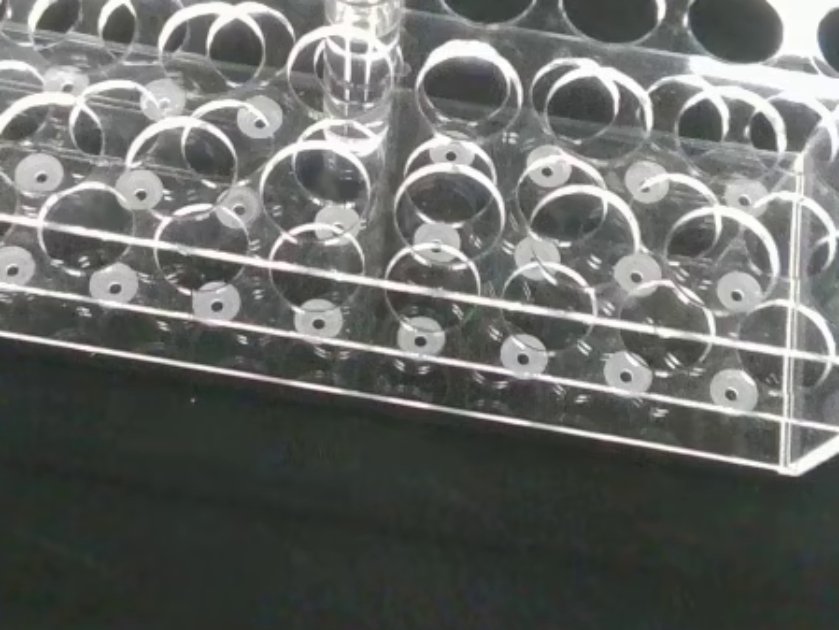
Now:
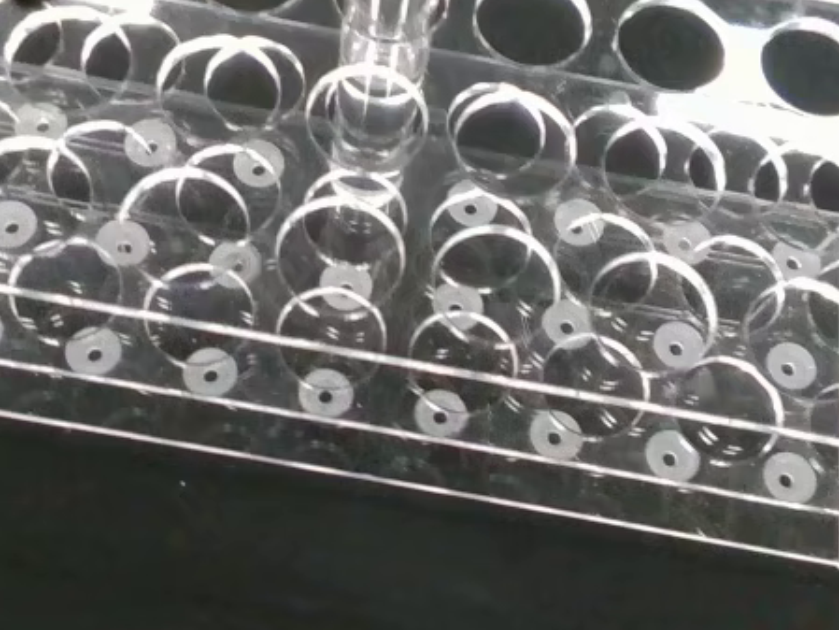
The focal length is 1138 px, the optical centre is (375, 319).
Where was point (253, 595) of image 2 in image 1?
[255, 495]
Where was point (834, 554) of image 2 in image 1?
[774, 459]
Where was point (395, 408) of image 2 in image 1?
[381, 335]
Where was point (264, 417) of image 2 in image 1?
[264, 339]
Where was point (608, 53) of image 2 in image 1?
[553, 10]
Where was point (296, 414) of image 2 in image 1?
[291, 334]
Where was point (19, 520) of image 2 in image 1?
[51, 431]
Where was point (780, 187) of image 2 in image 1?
[722, 129]
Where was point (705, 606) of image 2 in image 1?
[656, 505]
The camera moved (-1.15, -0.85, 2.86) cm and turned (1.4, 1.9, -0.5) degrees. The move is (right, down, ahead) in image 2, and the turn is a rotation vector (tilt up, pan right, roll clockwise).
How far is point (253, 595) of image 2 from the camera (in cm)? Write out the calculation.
Same point in image 1: (255, 495)
Lens distortion: small
With the camera's turn undone = (255, 495) rotated by (-1.4, -1.9, 0.5) degrees = (214, 523)
Parallax in y = 523 - 595 = -72 px
Pixels from centre = 523 - 319 = 204 px
Depth = (focal length * move down - pixels from centre * move ahead) / parallax = (1138 * (-0.85) - 204 * 2.86) / (-72) = (-967.3 - 583.44) / (-72) = -1550.74 / (-72) = 21.5 cm
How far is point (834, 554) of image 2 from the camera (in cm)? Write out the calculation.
Same point in image 1: (774, 459)
Lens distortion: small
With the camera's turn undone = (774, 459) rotated by (-1.4, -1.9, 0.5) degrees = (732, 489)
Parallax in x = 732 - 834 = -102 px
Pixels from centre = 732 - 375 = 357 px
Depth = (focal length * move right - pixels from centre * move ahead) / parallax = (1138 * (-1.15) - 357 * 2.86) / (-102) = (-1308.7 - 1021.02) / (-102) = -2329.72 / (-102) = 22.8 cm
